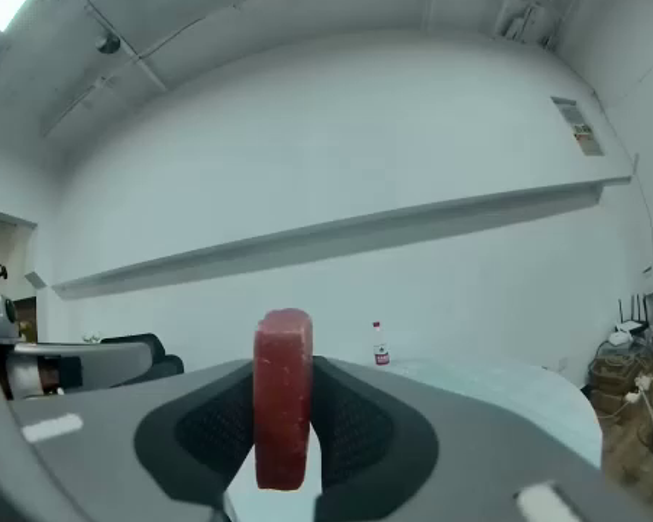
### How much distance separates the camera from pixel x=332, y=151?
45.6 in.

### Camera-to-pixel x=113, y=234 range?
47.7 in.

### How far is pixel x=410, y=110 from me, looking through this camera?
45.8 in.

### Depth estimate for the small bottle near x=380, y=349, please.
38.1 in.

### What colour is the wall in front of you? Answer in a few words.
White

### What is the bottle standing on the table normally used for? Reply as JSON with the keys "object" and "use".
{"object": "bottle", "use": "holding liquid"}

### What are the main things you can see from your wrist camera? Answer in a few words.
Gripper, red block, bottle, white table, black chair, wall, cables

